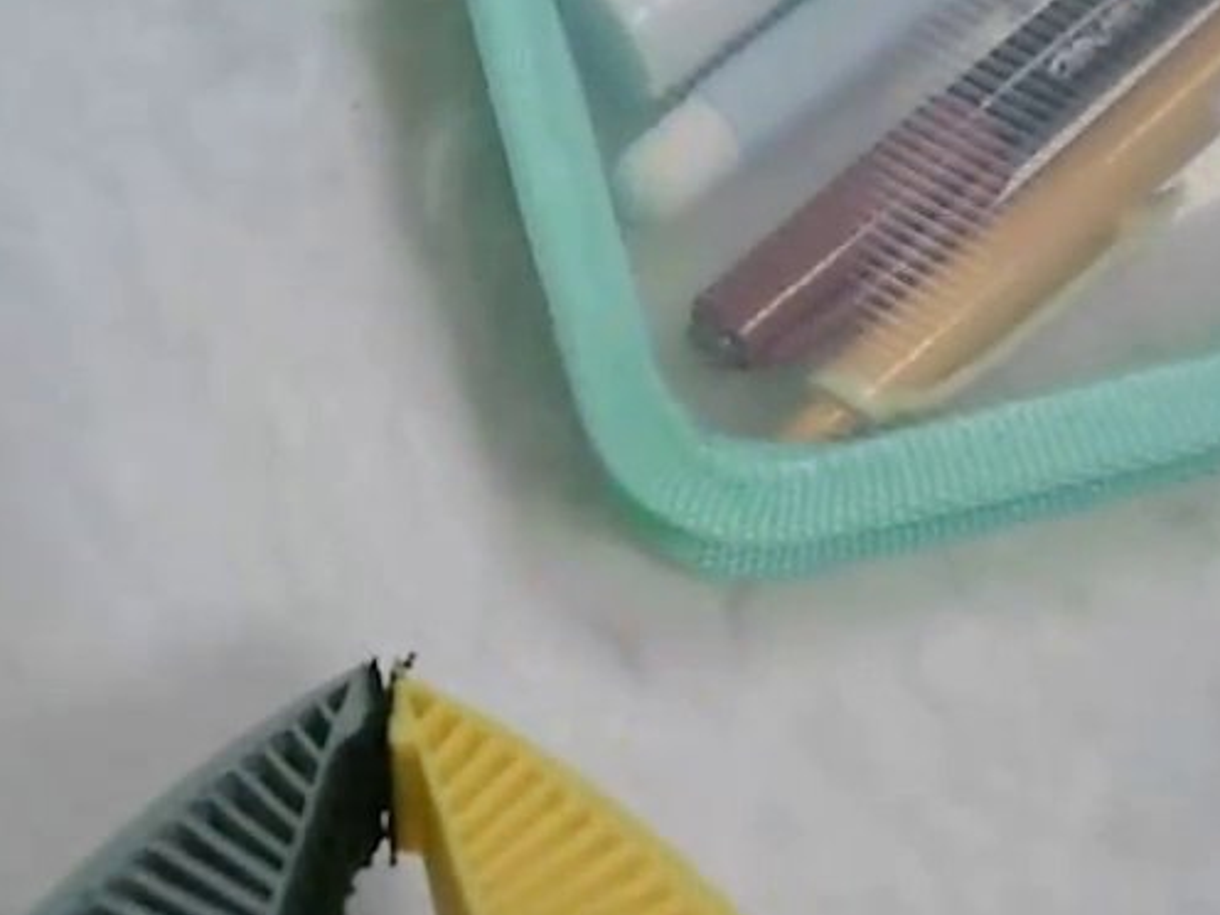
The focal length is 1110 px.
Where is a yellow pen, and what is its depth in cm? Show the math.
Location: (940, 330)
Opposite edges: (1009, 204), (1076, 279)
Span in the image = sqrt((1076 - 1009)^2 + (279 - 204)^2) = 101 px
Actual span: about 1.3 cm
Distance from the camera = focal length * actual span / span in the image = 1110 * 1.3 / 101 = 14.3 cm
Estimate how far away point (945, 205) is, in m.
0.139
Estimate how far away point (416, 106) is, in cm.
15.3
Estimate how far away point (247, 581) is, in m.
0.150
